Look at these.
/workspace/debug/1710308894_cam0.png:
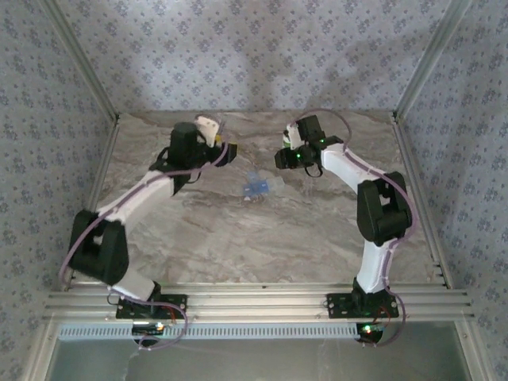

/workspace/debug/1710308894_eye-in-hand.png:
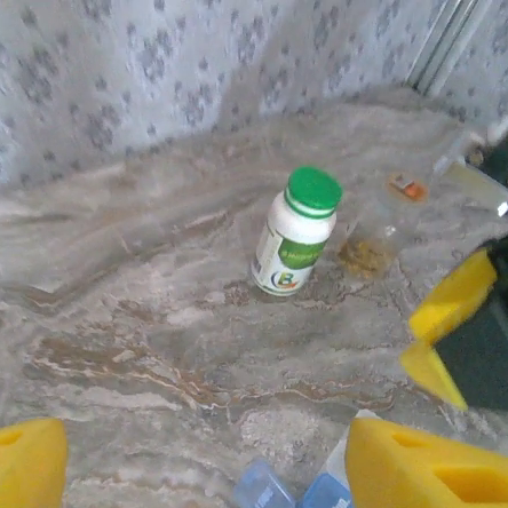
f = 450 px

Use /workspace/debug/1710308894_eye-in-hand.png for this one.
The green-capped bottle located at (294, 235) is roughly 4.9cm across.
